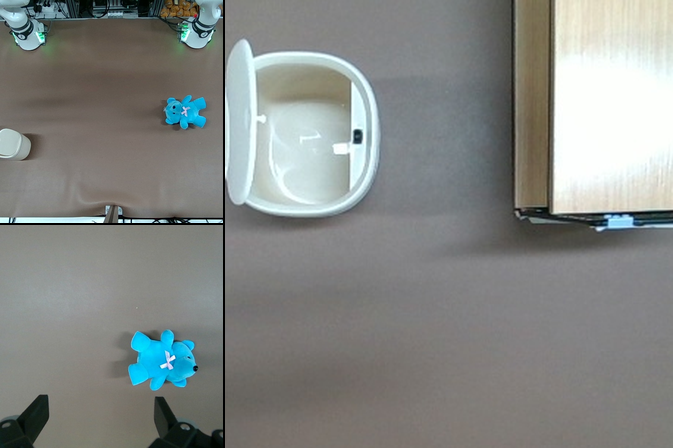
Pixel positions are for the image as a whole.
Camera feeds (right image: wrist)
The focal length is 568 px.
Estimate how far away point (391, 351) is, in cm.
63.3
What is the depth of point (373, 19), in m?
0.569
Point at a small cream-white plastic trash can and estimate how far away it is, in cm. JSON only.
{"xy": [297, 136], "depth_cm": 58.9}
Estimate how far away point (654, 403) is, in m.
0.633
